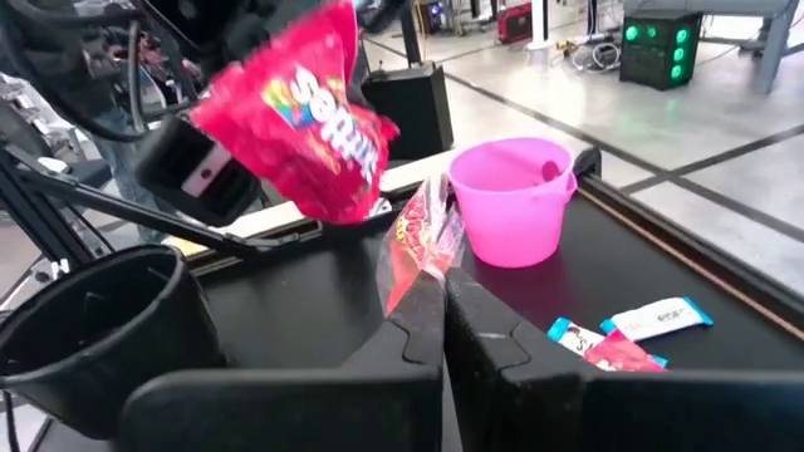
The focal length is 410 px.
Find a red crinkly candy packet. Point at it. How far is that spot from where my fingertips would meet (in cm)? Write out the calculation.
Where the fingertips would meet: pixel (440, 291), depth ≈ 10.9 cm
Red crinkly candy packet: pixel (308, 139), depth ≈ 14.1 cm
Ahead = object depth − fingertip depth = 14.1 − 10.9 = 3.2 cm
Right of the fingertips ≈ -4.3 cm
Down from the fingertips ≈ -4.7 cm
Straight-line distance = √(ahead² + right² + down²) = √(3.2² + (-4.3)² + (-4.7)²) = 7.1 cm
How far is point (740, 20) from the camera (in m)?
3.06
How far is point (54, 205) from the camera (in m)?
0.54
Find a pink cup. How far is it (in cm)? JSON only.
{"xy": [511, 177], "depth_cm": 56.0}
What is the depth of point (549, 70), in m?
3.97
